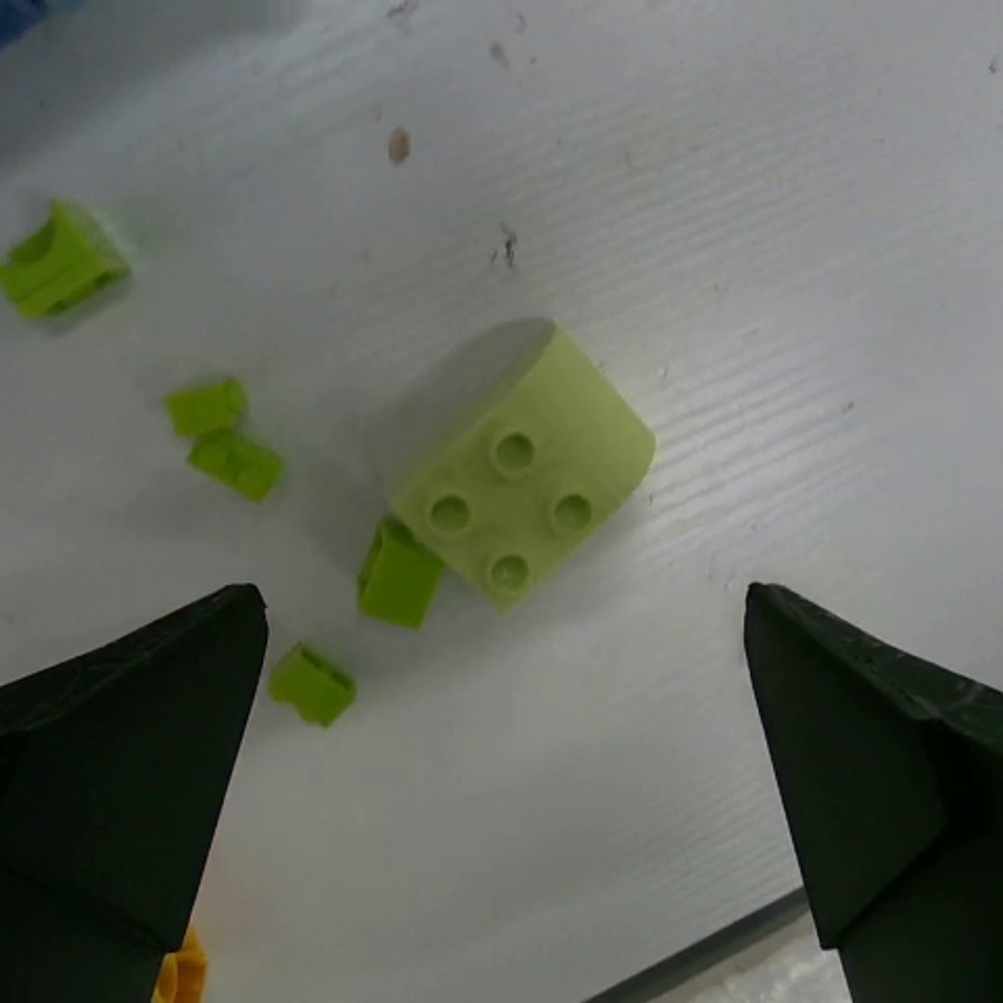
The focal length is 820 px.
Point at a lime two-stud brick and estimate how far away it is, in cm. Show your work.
Position in the image: (308, 680)
Endpoints: (278, 662), (344, 710)
Span in pixels = √((344 - 278)² + (710 - 662)²) = 82 px
Actual span ≈ 1.7 cm
Distance = focal length · actual span / span in pixels = 820 · 1.7 / 82 = 17.0 cm
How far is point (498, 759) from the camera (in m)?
0.189
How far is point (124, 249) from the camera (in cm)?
14.5
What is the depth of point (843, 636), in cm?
11.3
